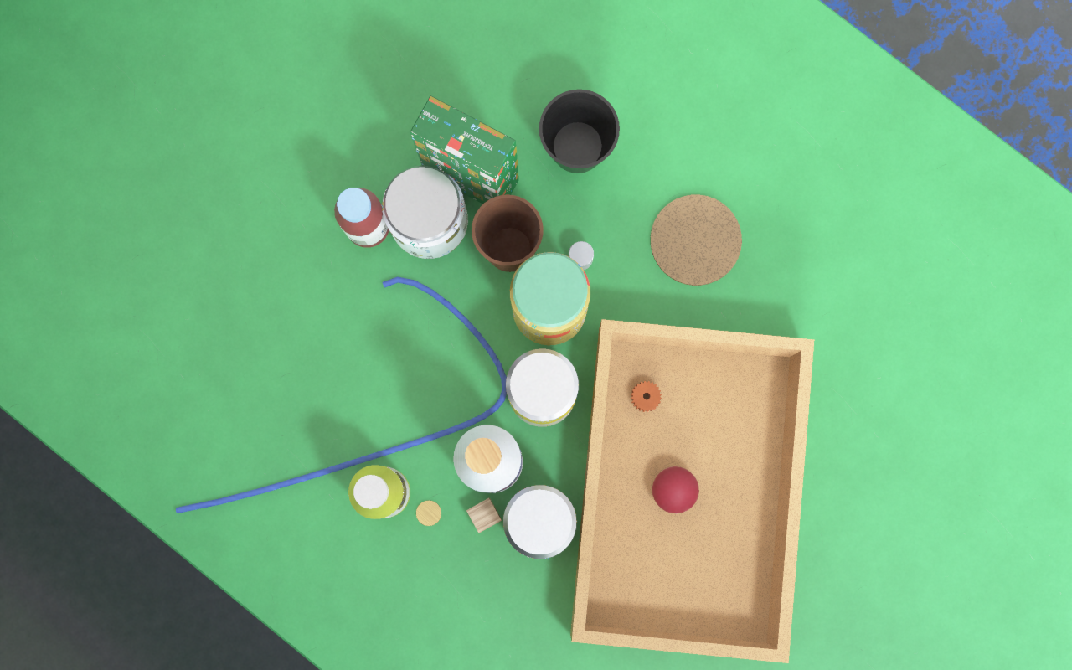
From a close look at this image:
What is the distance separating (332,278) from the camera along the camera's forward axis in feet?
5.23

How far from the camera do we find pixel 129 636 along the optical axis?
5.558ft

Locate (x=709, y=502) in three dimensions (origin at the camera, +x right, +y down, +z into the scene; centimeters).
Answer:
(16.9, 16.2, 156.6)

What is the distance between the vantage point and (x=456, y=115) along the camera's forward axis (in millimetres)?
1425

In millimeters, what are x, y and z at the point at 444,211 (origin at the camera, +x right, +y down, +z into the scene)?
(-85, -115, 1499)

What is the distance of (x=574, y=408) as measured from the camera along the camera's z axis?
1.58m

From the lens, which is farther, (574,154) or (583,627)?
(574,154)

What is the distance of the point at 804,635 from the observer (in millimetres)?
1555

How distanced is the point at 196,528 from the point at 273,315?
221 mm

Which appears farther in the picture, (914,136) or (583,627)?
(914,136)

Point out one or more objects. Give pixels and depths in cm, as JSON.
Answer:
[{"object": "jar", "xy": [425, 212], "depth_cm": 149.9}, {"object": "bottle", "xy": [487, 459], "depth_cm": 134.4}]

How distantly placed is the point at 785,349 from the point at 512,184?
30.8 centimetres

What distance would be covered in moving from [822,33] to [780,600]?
56.7 centimetres

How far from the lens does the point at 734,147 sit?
160.4 cm

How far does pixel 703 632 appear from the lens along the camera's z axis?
5.096ft

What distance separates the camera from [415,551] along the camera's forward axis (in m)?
1.57

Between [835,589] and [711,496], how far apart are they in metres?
0.15
